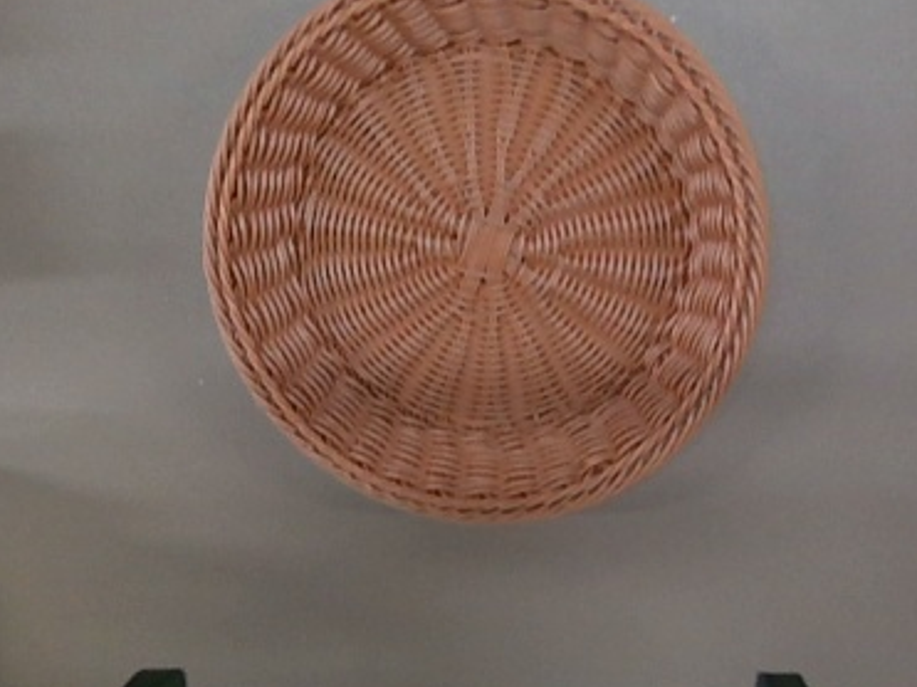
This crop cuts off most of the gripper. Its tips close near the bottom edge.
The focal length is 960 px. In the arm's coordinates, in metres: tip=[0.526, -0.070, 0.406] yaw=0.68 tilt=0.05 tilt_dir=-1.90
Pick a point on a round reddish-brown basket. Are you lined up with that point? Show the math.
Round reddish-brown basket: at (485, 236)
Spot straight below the gripper: (551, 340)
Offset right in the picture ≈ -0.036 m
Offset up in the picture ≈ 0.059 m
Picture right, in the arm's axes = (cos(yaw), sin(yaw)) = (cos(0.68), sin(0.68)) = (0.778, 0.629)
Picture up, in the arm's axes = (-sin(yaw), cos(yaw)) = (-0.629, 0.778)
Move = offset right × picture right + offset up × picture up = -0.036 × (0.778, 0.629) + 0.059 × (-0.629, 0.778) = (-0.065, 0.023) m
New position = tip + move = (0.526, -0.070) + (-0.065, 0.023) = (0.461, -0.047) m
Distance to move = √((-0.065)² + 0.023²) = 0.069 m
Lined up (within 0.02 m)? 0.069 ≥ 0.02, so no
